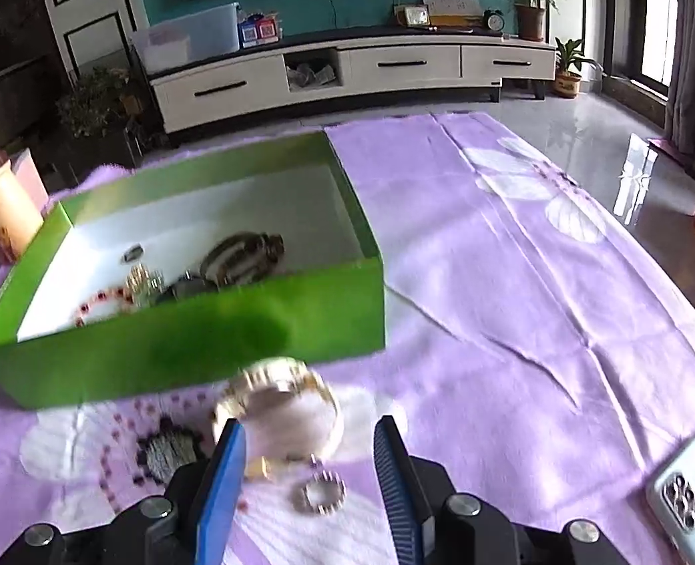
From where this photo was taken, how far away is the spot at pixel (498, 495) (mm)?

179

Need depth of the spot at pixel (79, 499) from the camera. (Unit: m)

0.183

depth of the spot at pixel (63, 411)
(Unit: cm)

23.3

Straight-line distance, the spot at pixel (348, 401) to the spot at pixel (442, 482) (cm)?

15.1

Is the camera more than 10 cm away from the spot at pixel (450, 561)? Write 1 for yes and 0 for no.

0

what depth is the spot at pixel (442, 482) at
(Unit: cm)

8.4

